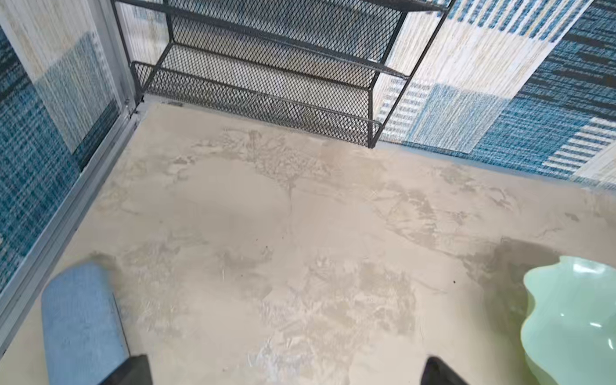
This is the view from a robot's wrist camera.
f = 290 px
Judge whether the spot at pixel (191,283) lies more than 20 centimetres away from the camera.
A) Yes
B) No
A
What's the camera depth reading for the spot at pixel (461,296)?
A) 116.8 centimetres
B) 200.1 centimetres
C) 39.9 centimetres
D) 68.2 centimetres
C
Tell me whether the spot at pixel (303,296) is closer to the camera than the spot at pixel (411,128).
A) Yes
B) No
A
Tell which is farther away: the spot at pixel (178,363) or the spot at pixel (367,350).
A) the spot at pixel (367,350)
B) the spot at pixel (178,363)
A
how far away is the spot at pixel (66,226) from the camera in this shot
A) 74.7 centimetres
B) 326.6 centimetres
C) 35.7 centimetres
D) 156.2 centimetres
C
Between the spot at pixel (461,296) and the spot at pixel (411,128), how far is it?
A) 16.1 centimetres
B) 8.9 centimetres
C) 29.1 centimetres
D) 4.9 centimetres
C
